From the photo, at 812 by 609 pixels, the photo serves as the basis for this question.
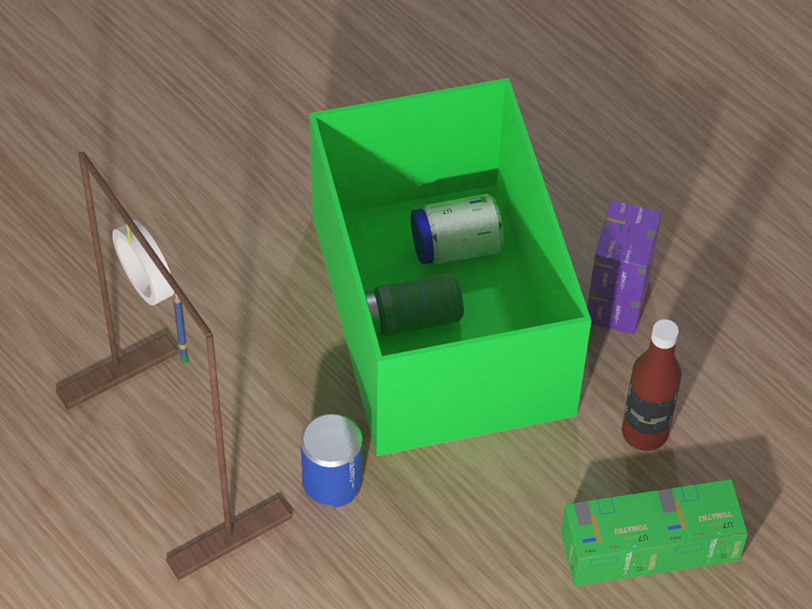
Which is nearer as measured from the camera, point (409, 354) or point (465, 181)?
point (409, 354)

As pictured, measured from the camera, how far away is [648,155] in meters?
3.146

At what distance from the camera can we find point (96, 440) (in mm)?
2881

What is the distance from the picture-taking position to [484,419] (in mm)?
2864

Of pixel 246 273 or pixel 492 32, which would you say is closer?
pixel 246 273

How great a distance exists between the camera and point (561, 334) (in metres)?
2.740

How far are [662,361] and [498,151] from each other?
0.450 meters

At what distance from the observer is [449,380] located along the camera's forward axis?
9.075 ft

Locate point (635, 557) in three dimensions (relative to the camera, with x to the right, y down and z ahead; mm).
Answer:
(274, 302, 2743)

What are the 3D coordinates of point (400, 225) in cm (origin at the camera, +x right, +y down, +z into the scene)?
(-0.7, -10.5, 307.0)

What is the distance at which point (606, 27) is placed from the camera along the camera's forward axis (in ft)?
10.739

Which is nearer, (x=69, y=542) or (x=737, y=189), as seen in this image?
(x=69, y=542)

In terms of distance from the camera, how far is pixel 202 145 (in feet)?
10.313

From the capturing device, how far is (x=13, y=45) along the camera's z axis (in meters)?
3.236

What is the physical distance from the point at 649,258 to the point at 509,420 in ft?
0.878

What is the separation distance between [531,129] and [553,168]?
0.072 meters

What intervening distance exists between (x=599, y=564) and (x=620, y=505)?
76mm
